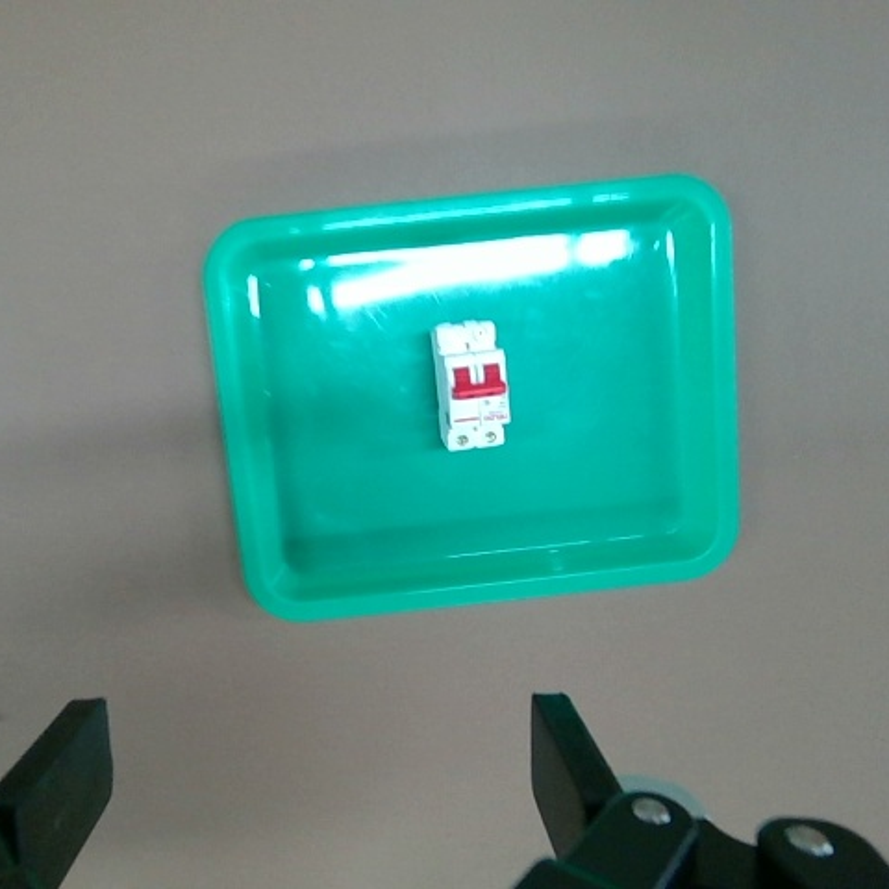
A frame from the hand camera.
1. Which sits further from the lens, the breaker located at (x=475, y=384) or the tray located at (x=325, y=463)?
the tray
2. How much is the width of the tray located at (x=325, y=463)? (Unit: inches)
~13.1 inches
